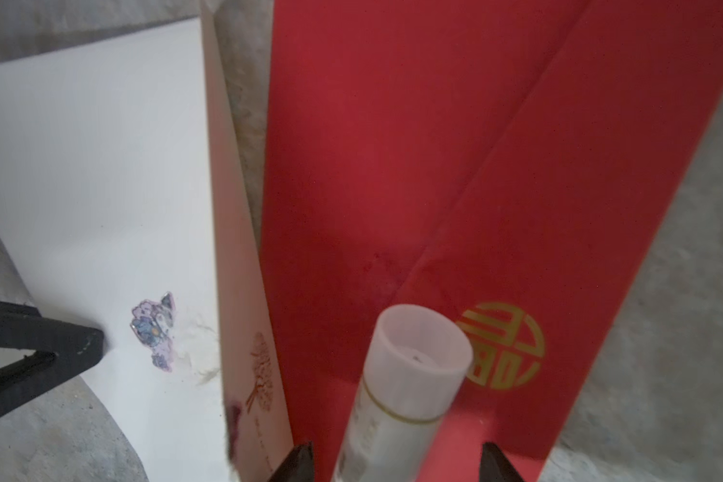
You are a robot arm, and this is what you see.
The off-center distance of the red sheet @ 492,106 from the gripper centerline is 3 cm right.
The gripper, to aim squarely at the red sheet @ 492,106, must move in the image up.
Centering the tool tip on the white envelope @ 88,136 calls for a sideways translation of 12 cm left.
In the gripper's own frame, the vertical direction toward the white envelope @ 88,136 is up.
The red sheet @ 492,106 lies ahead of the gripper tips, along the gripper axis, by 3 cm.
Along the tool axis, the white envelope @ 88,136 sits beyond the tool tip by 8 cm.
